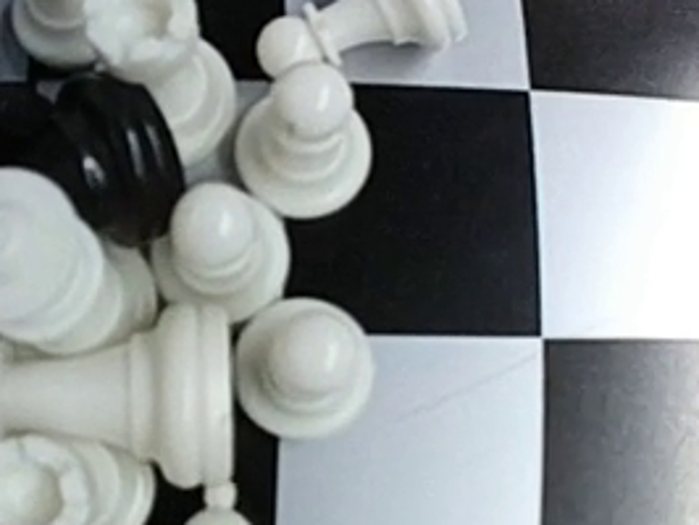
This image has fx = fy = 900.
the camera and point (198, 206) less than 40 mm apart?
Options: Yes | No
No
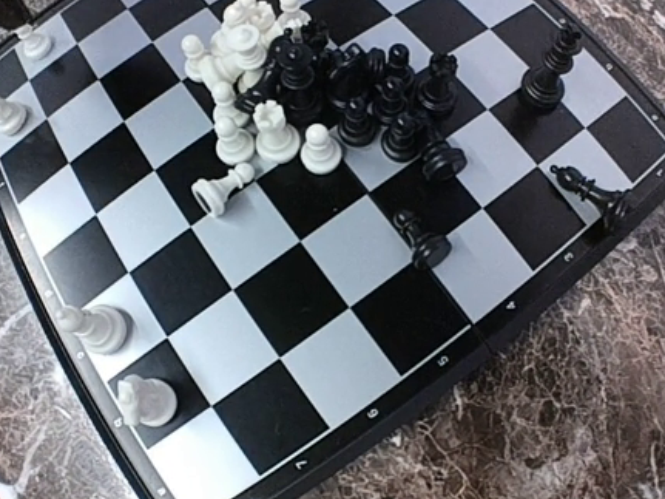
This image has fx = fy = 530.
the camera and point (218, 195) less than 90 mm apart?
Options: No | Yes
No
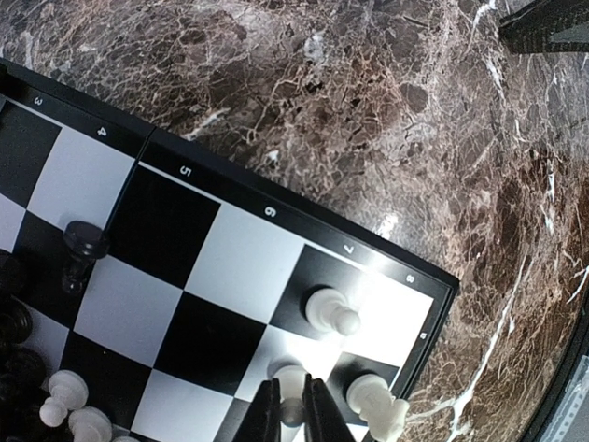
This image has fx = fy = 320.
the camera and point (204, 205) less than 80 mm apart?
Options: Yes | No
No
